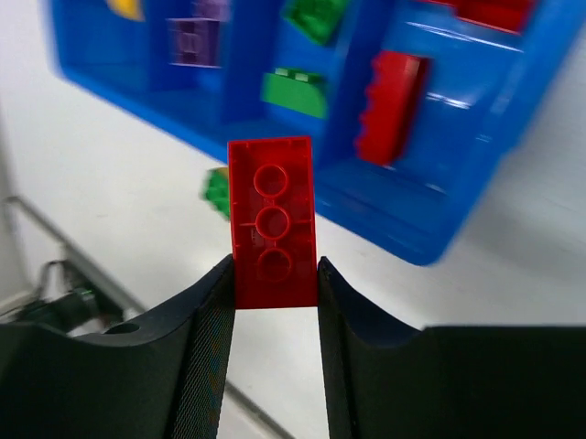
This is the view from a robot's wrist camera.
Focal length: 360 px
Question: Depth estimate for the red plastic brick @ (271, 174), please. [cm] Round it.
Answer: About 13cm.

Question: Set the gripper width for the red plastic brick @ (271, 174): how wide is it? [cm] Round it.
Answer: The red plastic brick @ (271, 174): about 3cm.

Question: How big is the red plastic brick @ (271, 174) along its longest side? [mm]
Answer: Somewhere around 62mm.

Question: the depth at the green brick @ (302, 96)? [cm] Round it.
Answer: Its depth is about 23cm.

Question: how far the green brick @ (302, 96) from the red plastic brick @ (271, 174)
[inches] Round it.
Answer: Straight line: 5in.

